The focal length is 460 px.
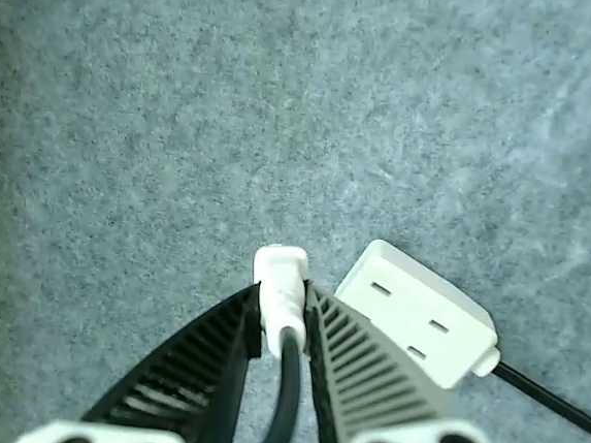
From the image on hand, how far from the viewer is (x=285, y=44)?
160 millimetres

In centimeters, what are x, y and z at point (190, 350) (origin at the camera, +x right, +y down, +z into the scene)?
(-2.3, 2.8, 9.9)

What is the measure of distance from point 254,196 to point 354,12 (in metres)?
0.071

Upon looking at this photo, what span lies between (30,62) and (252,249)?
11.8 cm

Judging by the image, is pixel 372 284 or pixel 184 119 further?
pixel 184 119

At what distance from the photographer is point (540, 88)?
0.143 m

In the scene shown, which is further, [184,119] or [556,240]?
[184,119]

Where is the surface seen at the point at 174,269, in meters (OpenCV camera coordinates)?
(-0.051, 0.020, 0.194)

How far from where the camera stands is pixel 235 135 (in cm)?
17.3

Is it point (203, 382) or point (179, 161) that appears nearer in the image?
point (203, 382)

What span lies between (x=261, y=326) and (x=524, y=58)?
0.110 m

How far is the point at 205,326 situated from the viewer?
0.353 ft

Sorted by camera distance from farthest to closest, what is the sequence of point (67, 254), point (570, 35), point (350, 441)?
point (67, 254), point (570, 35), point (350, 441)

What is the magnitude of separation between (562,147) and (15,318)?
24.4 cm

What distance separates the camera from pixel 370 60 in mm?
154

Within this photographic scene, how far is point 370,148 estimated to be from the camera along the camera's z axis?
0.526ft

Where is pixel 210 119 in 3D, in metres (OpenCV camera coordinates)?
(-0.031, -0.038, 0.174)

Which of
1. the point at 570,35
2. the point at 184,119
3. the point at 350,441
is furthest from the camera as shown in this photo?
the point at 184,119

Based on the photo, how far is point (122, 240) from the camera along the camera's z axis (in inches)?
7.79

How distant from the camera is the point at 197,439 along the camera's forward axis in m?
0.078

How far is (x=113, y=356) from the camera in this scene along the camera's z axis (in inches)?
8.49

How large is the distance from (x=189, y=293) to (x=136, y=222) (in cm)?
3.7

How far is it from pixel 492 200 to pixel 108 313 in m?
0.166
